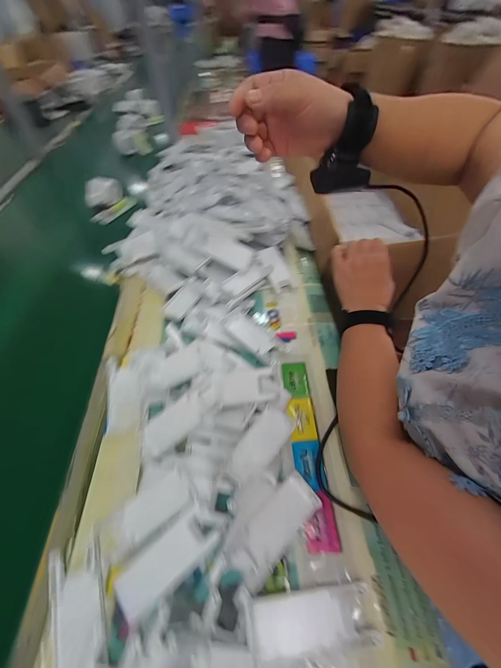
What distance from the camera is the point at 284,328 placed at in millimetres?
416

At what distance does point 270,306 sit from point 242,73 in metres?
1.767

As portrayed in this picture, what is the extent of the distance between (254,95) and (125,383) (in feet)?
1.146

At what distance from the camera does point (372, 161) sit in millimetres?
326

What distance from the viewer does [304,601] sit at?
0.757ft

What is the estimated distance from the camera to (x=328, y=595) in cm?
23.4

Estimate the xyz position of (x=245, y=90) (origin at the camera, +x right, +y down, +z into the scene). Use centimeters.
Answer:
(-0.4, -22.9, 25.5)

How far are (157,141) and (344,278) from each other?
3.234 ft

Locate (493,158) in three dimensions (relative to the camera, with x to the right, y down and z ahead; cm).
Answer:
(27.3, -19.7, 30.5)

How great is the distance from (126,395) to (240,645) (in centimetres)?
26.1

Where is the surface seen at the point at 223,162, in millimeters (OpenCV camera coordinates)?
(-63, -393, 622)

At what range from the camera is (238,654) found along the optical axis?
20.6 centimetres

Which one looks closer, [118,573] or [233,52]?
[118,573]

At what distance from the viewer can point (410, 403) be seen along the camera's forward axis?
0.247 meters

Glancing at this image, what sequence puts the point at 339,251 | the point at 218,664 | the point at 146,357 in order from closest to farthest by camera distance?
the point at 218,664, the point at 146,357, the point at 339,251

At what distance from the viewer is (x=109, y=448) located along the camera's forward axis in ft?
1.032

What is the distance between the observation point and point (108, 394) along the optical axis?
0.350 m

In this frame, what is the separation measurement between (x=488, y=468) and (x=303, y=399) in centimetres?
19.0

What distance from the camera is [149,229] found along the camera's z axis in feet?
1.787

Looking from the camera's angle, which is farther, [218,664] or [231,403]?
[231,403]

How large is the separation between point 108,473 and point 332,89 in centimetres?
46.7

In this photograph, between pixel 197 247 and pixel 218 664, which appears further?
pixel 197 247

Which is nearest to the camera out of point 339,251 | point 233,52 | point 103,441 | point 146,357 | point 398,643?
point 398,643
